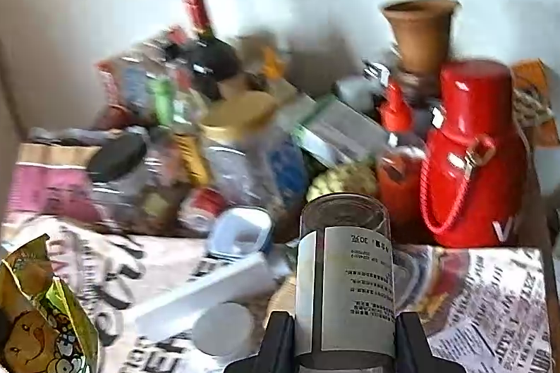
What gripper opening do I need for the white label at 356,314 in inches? 1 in
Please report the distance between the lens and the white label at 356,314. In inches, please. 4 in
